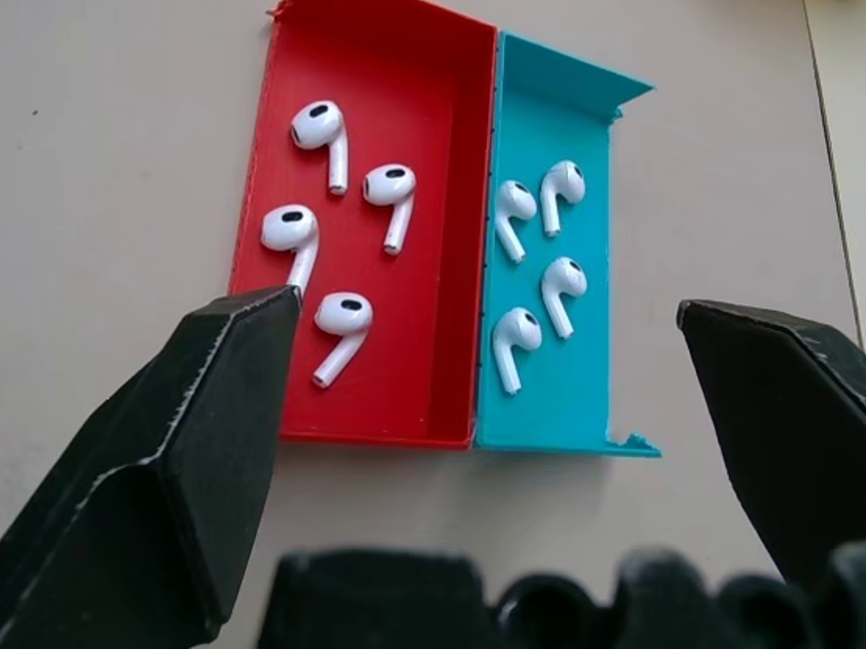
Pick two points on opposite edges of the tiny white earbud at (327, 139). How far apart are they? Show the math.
Actual span: about 2.4 cm
Edges: (304, 107), (347, 167)
Apparent span = sqrt((347 - 304)^2 + (167 - 107)^2) = 74 px
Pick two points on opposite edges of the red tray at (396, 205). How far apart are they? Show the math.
Actual span: about 7.9 cm
Edges: (245, 196), (484, 211)
Apparent span = sqrt((484 - 245)^2 + (211 - 196)^2) = 239 px
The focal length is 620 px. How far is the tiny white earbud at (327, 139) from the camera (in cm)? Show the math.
Distance = focal length * actual span / apparent span = 620 * 2.4 / 74 = 20.1 cm
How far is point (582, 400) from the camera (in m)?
0.239
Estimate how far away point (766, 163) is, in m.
0.320
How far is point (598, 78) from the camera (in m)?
0.251
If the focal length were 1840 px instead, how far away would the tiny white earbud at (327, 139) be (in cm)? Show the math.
Distance = focal length * actual span / apparent span = 1840 * 2.4 / 74 = 59.7 cm
